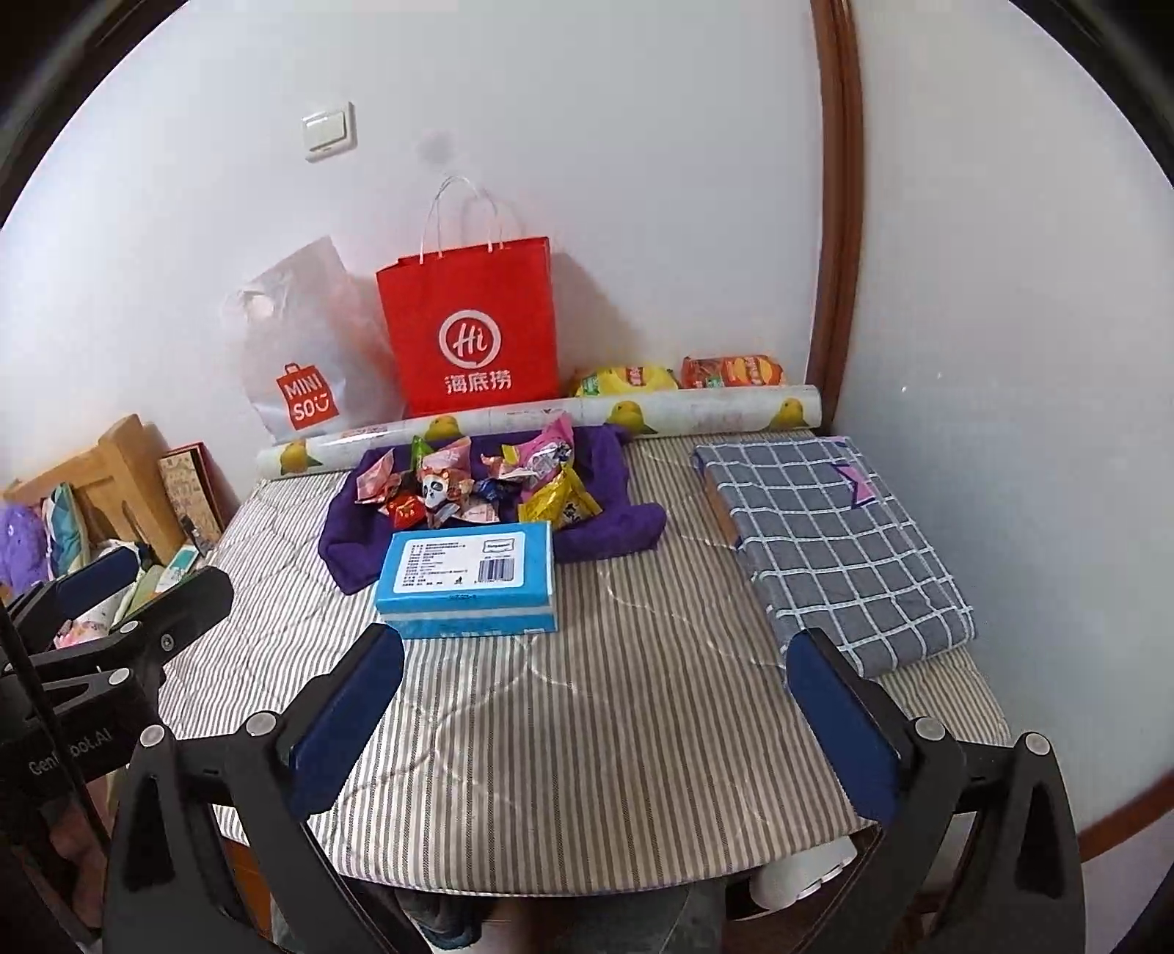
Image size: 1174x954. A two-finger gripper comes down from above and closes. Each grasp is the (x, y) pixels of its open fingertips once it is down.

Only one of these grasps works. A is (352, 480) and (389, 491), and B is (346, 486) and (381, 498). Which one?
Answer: A

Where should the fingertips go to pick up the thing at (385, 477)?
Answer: [[351, 495], [408, 461]]

